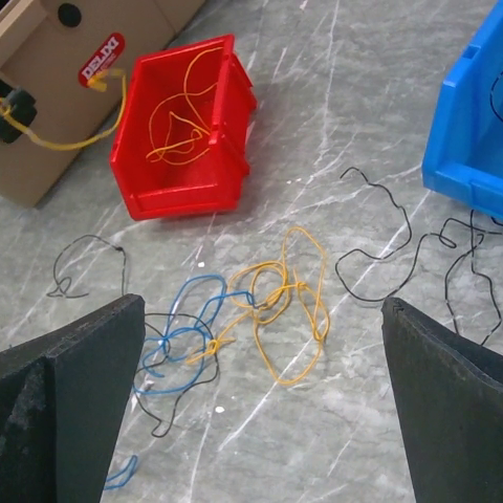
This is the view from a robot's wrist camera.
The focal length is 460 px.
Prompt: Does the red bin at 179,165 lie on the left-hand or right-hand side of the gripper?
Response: left

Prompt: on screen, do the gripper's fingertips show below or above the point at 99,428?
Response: above

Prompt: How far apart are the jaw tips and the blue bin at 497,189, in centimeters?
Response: 25.5 centimetres

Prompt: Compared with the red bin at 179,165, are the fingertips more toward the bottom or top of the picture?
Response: bottom

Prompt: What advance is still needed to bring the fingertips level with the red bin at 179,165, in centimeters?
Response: 32.7 centimetres

